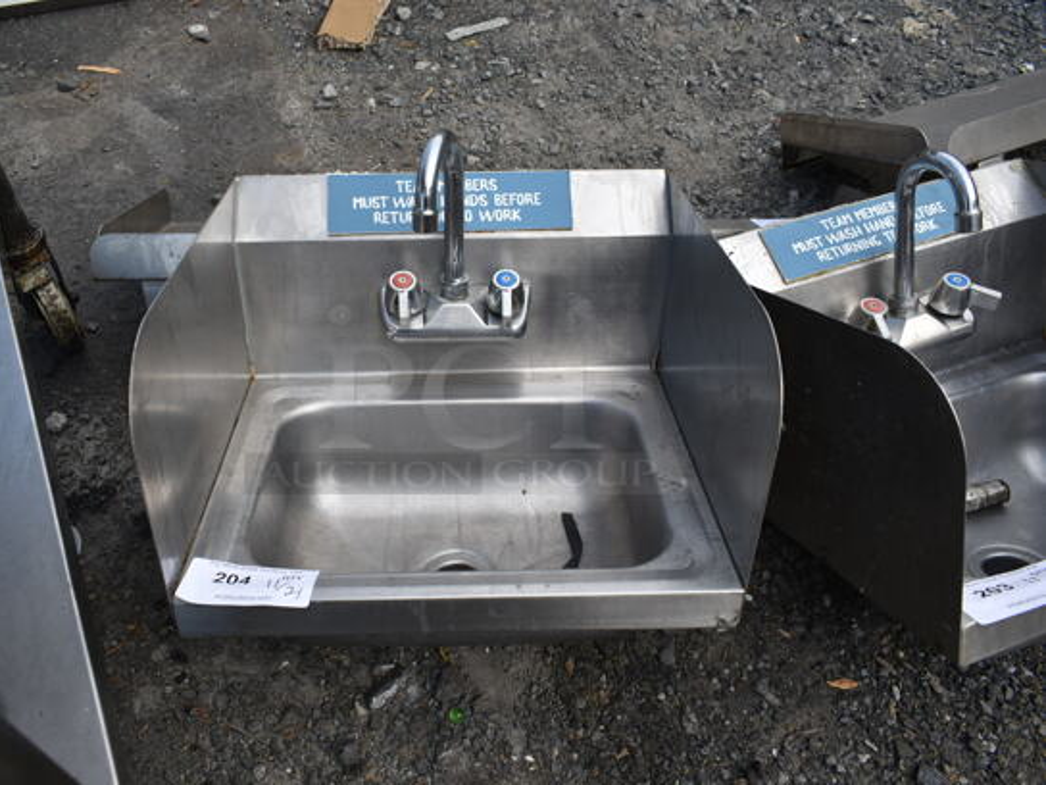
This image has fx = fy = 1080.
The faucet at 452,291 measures 125 mm across.
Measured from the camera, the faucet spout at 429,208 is 859 mm away.
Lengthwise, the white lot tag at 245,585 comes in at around 105 mm.
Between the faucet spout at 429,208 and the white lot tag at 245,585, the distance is 333 mm.
